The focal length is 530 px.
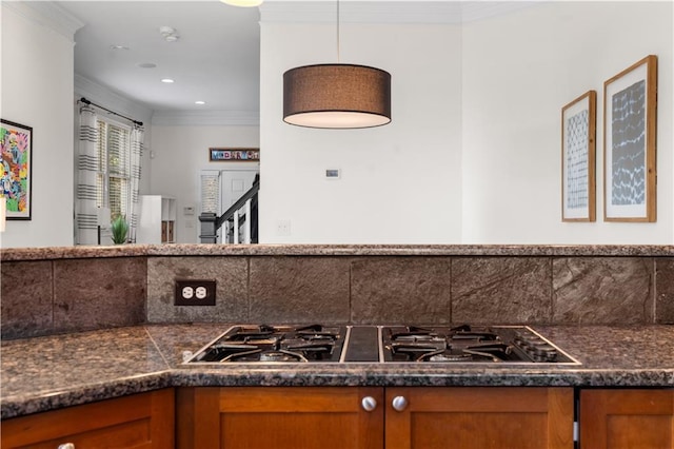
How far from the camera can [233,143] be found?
8.21m

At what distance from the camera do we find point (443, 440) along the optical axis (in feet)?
3.91

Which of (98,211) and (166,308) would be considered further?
(98,211)

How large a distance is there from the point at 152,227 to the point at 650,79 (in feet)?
21.0

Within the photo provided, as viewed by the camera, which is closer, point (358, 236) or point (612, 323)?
point (612, 323)

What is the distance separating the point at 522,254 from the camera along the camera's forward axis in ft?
5.54

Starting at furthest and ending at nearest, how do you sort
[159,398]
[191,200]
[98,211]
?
1. [191,200]
2. [98,211]
3. [159,398]

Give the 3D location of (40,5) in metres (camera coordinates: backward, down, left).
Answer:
(-3.98, -1.63, 2.22)

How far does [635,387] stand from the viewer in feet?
3.84

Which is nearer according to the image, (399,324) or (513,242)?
(399,324)

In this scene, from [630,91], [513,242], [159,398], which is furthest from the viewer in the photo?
[513,242]

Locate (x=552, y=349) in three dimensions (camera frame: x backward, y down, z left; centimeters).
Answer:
(-131, 31, -53)

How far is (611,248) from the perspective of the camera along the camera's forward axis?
1683 millimetres

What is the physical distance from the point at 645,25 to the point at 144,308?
236 centimetres

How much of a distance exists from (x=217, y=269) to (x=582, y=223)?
2.08 metres

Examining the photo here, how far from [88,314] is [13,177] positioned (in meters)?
2.83

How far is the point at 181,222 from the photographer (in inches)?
323

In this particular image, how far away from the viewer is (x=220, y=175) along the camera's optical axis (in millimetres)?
8188

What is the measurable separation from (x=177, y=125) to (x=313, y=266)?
703 centimetres

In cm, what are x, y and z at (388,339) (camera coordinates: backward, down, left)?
(-146, 32, -14)

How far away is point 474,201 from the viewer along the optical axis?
149 inches

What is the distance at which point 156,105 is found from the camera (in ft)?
25.0

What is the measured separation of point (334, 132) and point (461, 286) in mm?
2354
